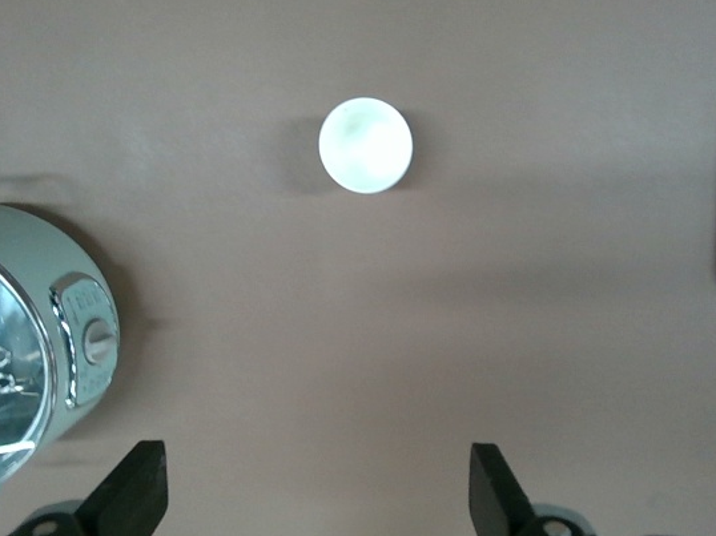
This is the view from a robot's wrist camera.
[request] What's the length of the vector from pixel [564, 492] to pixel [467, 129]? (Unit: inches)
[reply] 16.6 in.
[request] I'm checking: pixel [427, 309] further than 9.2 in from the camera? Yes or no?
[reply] Yes.
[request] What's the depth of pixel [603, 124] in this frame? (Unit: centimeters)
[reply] 51.1 cm.
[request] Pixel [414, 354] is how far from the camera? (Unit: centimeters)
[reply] 55.5 cm.
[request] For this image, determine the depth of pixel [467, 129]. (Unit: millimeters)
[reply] 512 mm.
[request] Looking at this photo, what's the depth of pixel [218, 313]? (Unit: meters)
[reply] 0.545 m.
